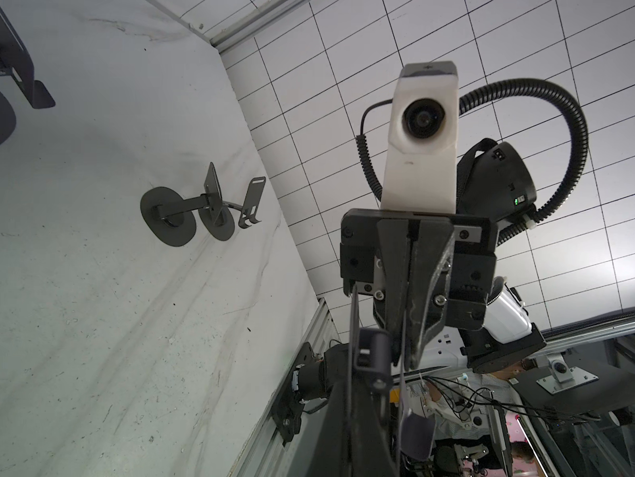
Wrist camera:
what is distance of the spot at (443, 229) to the camera
In centimetres, please.
Answer:
15.0
Depth ordering question: the spot at (355, 190) in front of the spot at (467, 305) relative to the camera?
Answer:
no
Please compute the straight-line distance between the spot at (448, 248) and the spot at (355, 190). In centimetres, please.
Answer:
61.4
Please identify which of the spot at (581, 316) and the spot at (364, 248) is nearest the camera.
Answer:
spot at (364, 248)
Compute the depth of the spot at (448, 248) in camera coordinates. In centimetres, please.
Answer:
14.3
